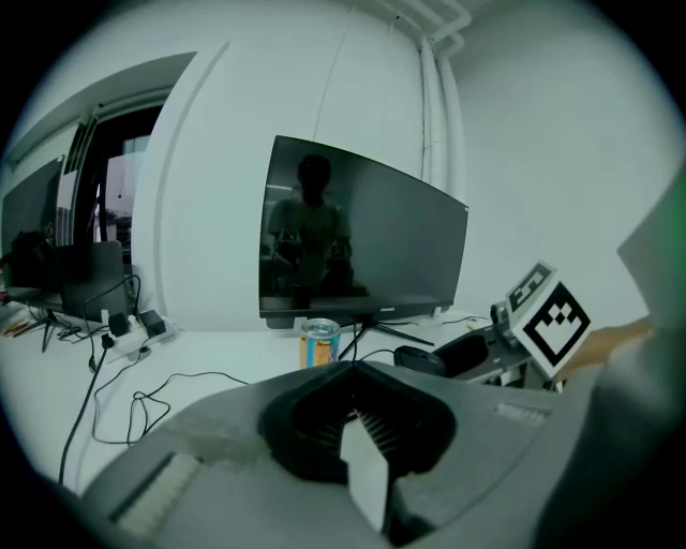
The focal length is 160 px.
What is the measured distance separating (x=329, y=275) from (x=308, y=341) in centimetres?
16.5

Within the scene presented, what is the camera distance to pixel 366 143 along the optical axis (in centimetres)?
51.2

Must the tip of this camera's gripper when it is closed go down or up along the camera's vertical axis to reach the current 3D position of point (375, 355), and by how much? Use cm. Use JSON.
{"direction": "down", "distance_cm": 14.5}

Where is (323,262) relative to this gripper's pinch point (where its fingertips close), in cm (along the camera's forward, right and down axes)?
(21.2, -5.4, -8.3)

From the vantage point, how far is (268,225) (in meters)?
0.27

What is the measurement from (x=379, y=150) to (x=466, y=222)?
42.9cm

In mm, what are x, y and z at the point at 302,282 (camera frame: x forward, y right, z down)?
(316, -86, 11)

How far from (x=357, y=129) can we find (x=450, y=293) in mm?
697

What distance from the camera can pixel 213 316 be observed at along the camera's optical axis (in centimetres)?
42.8

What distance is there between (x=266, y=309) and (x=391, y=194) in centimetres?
37.2

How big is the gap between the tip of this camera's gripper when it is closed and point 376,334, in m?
0.41

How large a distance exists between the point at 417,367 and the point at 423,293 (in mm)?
332

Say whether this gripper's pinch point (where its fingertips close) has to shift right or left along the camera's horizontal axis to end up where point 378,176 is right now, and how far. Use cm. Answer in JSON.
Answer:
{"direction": "right", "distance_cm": 6.6}

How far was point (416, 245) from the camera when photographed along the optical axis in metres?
0.40

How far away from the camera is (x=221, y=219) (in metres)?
0.39

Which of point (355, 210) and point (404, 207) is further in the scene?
point (404, 207)

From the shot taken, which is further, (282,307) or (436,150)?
(436,150)

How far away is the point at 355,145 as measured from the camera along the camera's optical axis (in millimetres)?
500

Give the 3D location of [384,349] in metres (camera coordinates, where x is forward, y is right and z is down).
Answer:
(0.412, 0.104, 0.196)

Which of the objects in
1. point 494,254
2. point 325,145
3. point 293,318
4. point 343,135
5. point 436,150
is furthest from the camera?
point 494,254

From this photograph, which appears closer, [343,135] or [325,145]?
[325,145]

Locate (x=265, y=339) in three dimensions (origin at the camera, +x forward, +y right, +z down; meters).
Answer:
(0.386, -0.213, 0.165)

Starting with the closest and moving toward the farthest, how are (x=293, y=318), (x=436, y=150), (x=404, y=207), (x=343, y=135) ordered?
(x=404, y=207) < (x=293, y=318) < (x=343, y=135) < (x=436, y=150)

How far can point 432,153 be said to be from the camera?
554 millimetres

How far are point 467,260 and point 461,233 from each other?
0.45 metres

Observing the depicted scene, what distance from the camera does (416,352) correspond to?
7.24 inches

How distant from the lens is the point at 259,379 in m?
0.26
